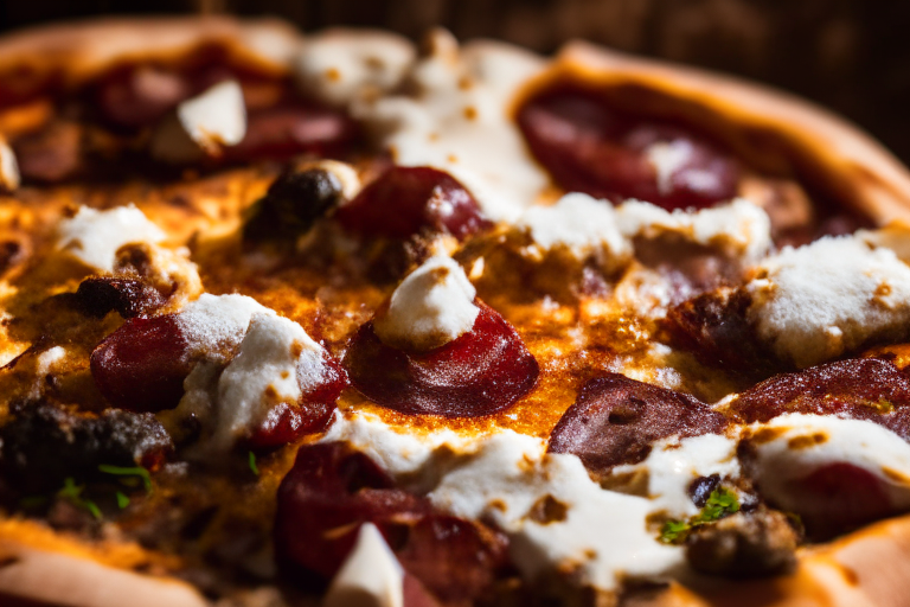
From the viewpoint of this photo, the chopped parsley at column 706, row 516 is 9.6 in away.
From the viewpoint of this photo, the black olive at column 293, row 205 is 12.2 in away.
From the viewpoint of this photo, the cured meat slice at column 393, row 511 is 9.4 in away.
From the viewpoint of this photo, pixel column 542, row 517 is 9.5 in away.
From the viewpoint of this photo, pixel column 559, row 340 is 11.5 in away.
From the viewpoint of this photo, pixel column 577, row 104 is 14.9 in away.
